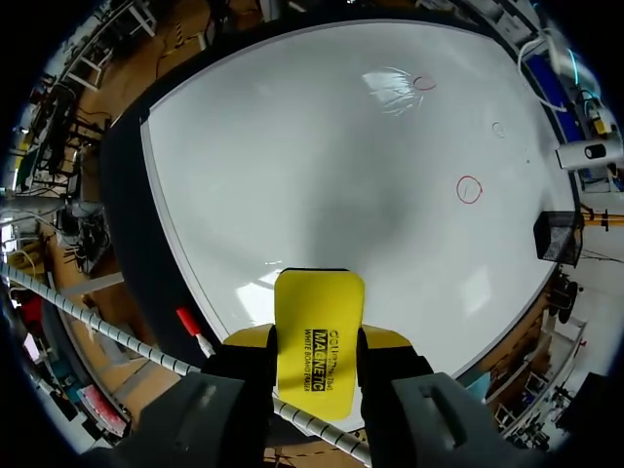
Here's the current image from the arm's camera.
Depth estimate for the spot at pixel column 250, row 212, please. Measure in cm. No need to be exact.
around 20 centimetres
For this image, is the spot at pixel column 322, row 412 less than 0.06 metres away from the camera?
nope
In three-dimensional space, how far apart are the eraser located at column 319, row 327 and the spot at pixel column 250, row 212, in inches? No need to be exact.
around 6 inches
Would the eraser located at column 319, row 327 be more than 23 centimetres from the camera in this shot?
nope
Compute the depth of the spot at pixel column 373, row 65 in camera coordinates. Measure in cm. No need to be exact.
around 19 centimetres
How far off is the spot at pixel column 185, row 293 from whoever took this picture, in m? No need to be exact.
around 0.20 metres
